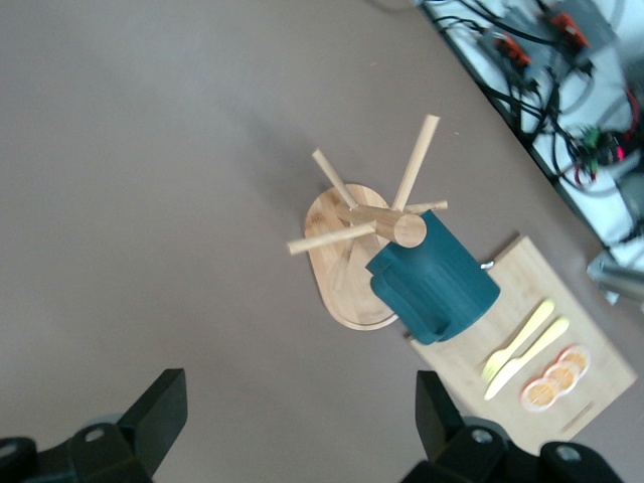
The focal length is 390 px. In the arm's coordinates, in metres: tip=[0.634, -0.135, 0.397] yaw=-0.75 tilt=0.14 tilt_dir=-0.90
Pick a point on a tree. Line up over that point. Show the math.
Tree: pixel (337, 252)
Going straight down, the gripper lands at: (280, 259)
Offset right in the image: about 0.082 m
Offset up in the image: about 0.009 m
Image right, in the arm's axes = (cos(yaw), sin(yaw)) = (cos(-0.75), sin(-0.75)) = (0.732, -0.682)
Image up, in the arm's axes = (-sin(yaw), cos(yaw)) = (0.682, 0.732)
Move = offset right * image right + offset up * image up = 0.082 * (0.732, -0.682) + 0.009 * (0.682, 0.732) = (0.066, -0.049) m
New position = tip + move = (0.634, -0.135) + (0.066, -0.049) = (0.700, -0.184) m
Distance to move = sqrt(0.066^2 + (-0.049)^2) = 0.082 m
Lined up before moving (within 0.02 m)? 0.082 >= 0.02, so no
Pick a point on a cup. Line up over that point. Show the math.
Cup: pixel (433, 282)
Going straight down, the gripper lands at: (280, 259)
Offset right in the image: about 0.121 m
Offset up in the image: about 0.013 m (measured parallel to the ground, though from here the point appears below the landing spot)
Image right, in the arm's axes = (cos(yaw), sin(yaw)) = (cos(-0.75), sin(-0.75)) = (0.732, -0.682)
Image up, in the arm's axes = (-sin(yaw), cos(yaw)) = (0.682, 0.732)
Move = offset right * image right + offset up * image up = 0.121 * (0.732, -0.682) + 0.013 * (0.682, 0.732) = (0.097, -0.073) m
New position = tip + move = (0.634, -0.135) + (0.097, -0.073) = (0.731, -0.208) m
Distance to move = sqrt(0.097^2 + (-0.073)^2) = 0.121 m
Lined up before moving (within 0.02 m)? 0.121 >= 0.02, so no
